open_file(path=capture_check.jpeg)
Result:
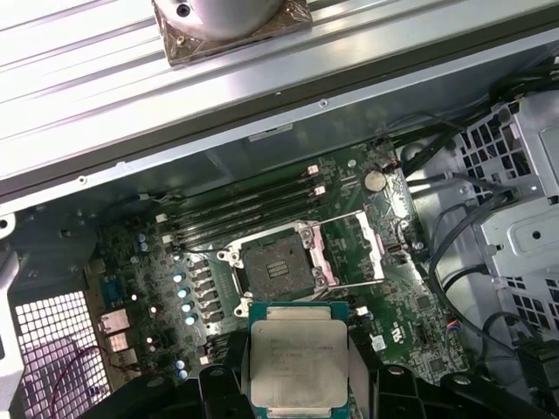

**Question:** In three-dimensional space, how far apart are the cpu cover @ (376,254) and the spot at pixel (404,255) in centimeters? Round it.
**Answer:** Best guess: 5 cm.

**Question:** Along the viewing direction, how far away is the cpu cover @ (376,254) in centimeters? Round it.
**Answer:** Its depth is about 30 cm.

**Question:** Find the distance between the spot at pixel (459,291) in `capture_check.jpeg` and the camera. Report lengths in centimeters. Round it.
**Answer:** It's roughly 34 cm from the lens.

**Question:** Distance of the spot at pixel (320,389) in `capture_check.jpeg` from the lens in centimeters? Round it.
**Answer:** Close to 15 cm.

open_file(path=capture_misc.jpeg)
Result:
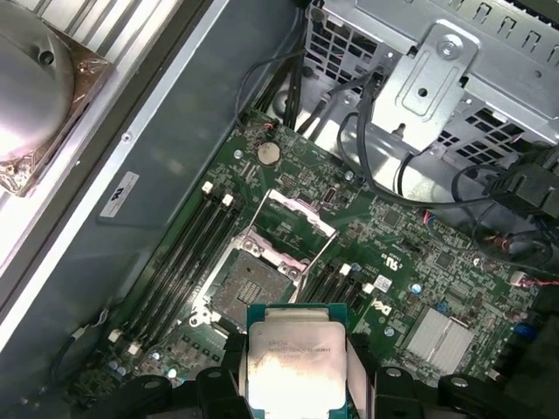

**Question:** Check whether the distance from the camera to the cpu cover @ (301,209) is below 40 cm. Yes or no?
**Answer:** yes

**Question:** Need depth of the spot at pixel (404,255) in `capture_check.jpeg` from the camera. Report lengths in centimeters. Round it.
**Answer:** The spot at pixel (404,255) in `capture_check.jpeg` sits about 33 cm away.

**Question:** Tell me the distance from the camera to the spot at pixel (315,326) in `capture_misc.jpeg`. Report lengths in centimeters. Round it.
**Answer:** Depth: 15 cm.

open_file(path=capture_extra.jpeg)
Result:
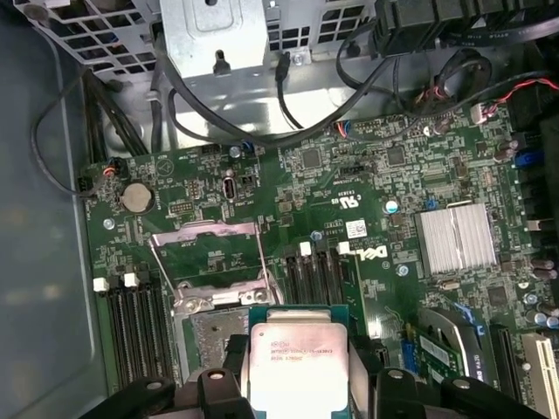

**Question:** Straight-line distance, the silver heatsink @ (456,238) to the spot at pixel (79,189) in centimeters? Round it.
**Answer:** Approximately 26 cm.

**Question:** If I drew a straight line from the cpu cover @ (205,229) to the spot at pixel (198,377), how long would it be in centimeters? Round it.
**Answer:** Roughly 14 cm.

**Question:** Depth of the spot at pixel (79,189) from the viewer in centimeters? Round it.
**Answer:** The camera is 24 cm from the spot at pixel (79,189).

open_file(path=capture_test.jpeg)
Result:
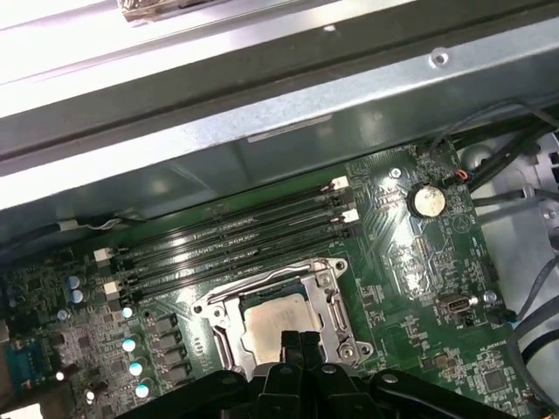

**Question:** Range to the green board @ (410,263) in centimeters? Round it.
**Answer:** The depth is 22 cm.

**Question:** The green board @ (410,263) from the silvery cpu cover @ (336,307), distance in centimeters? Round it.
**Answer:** I'd say 6 cm.

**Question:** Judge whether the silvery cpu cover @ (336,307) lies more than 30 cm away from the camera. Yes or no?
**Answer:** no

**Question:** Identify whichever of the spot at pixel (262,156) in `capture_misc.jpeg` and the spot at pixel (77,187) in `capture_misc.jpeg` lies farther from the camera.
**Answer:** The spot at pixel (262,156) in `capture_misc.jpeg` is further away.

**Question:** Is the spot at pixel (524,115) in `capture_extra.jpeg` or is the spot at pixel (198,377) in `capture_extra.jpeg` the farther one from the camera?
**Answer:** I'd go with the spot at pixel (524,115) in `capture_extra.jpeg`.

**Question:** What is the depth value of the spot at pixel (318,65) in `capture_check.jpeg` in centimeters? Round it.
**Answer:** It's roughly 36 cm from the lens.

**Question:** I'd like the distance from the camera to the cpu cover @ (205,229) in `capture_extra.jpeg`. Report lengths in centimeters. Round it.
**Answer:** 24 cm or so.

